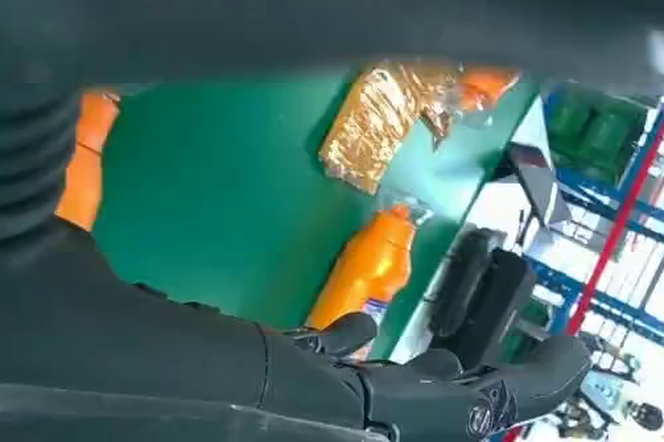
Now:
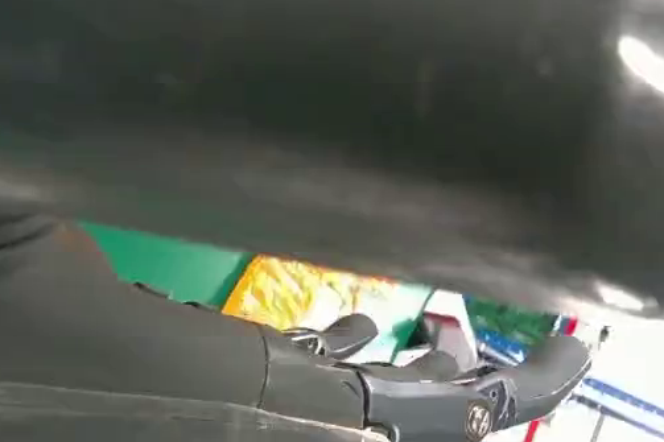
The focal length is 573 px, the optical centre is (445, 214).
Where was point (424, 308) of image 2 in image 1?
[511, 138]
